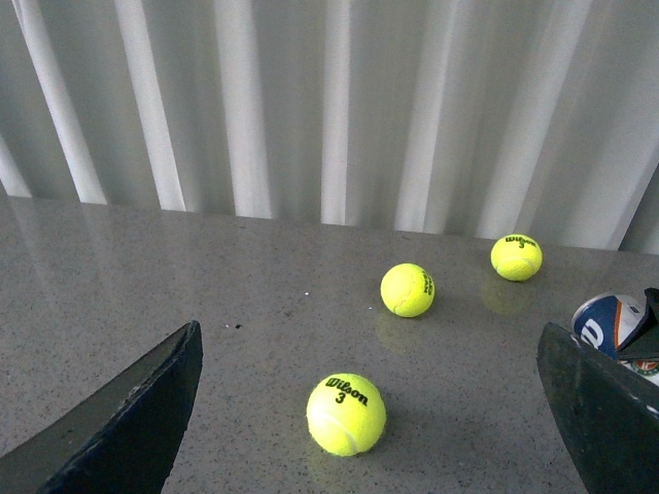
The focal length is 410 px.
would 120 millimetres of forward travel leave the gripper short of the can at pixel [604, 319]
1. Yes
2. No
1. Yes
Compared with the jaws, is the can at pixel [604, 319] on the left or the right?
1. right
2. left
1. right
